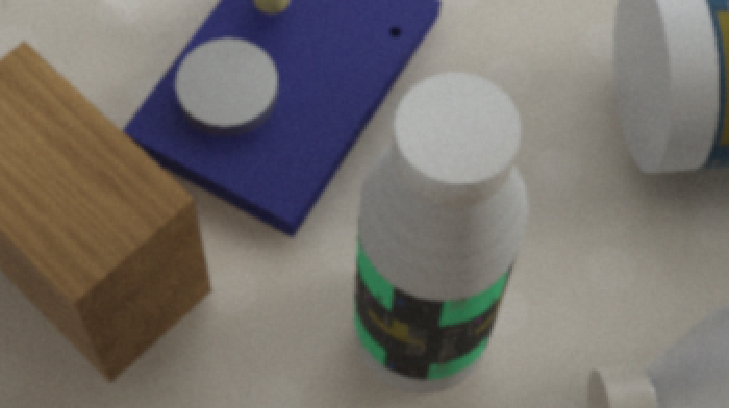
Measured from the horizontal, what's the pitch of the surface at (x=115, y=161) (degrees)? 0
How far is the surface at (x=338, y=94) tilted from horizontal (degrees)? 0
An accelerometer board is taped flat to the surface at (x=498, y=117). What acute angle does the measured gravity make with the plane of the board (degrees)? 90
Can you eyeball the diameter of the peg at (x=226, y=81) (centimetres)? 3.5
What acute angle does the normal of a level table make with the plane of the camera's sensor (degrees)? 65
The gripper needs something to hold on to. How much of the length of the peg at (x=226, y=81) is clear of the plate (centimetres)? 0.8
